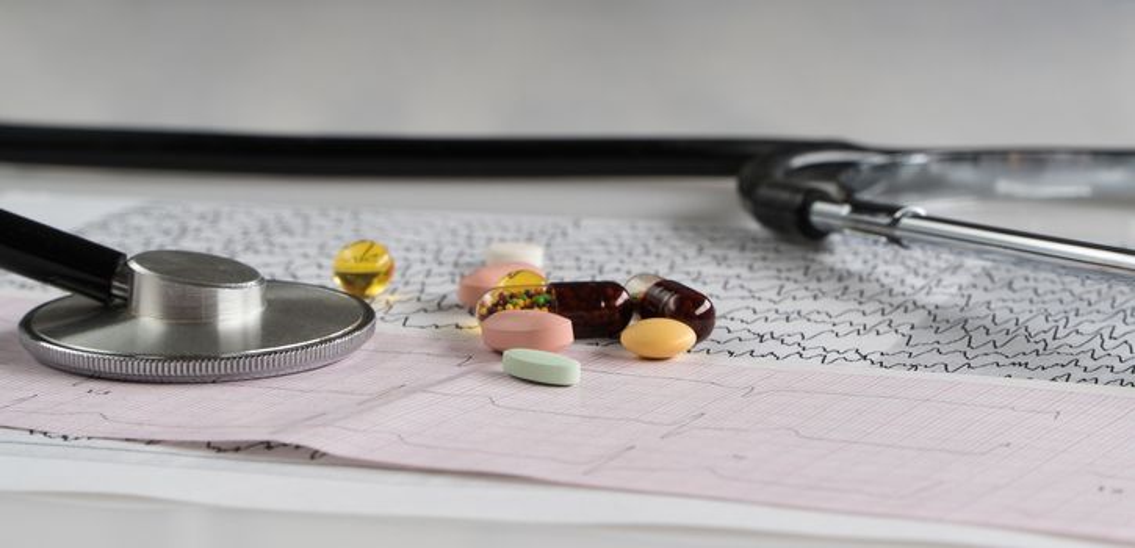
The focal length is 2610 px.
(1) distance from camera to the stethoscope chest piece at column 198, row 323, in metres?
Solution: Around 0.348 metres.
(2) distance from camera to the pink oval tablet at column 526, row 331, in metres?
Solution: Around 0.357 metres.
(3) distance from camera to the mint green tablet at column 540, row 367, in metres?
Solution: Around 0.343 metres.
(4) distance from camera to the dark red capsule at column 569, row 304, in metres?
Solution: Around 0.366 metres.
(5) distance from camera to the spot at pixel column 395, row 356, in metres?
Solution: Around 0.360 metres.
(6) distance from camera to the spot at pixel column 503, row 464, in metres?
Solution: Around 0.312 metres.
